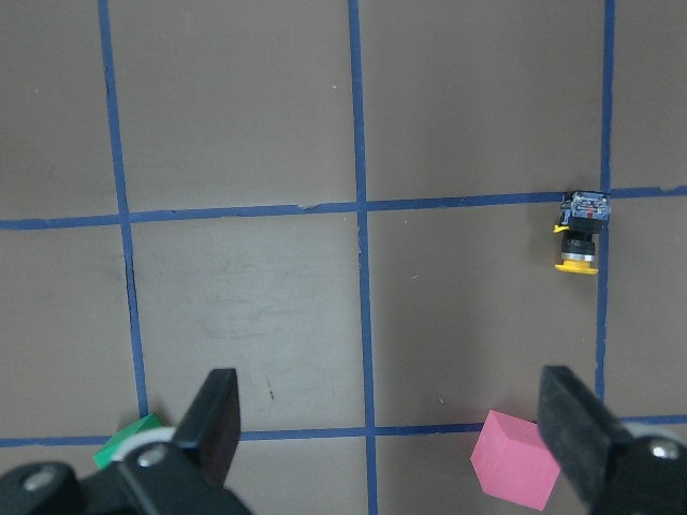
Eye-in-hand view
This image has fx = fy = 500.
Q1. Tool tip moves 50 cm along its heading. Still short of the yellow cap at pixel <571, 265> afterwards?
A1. no

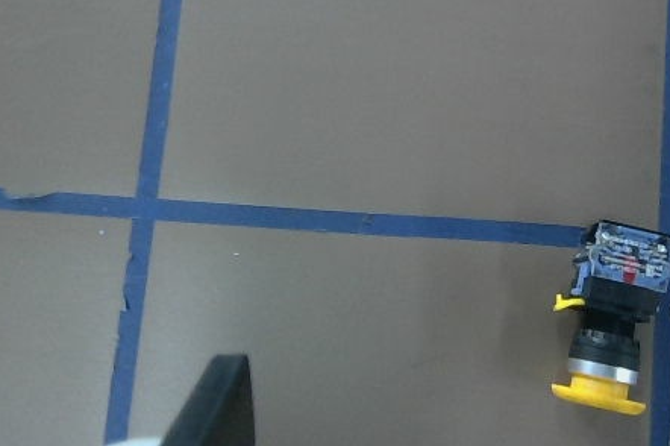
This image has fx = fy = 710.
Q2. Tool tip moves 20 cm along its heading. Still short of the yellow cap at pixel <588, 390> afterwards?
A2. no

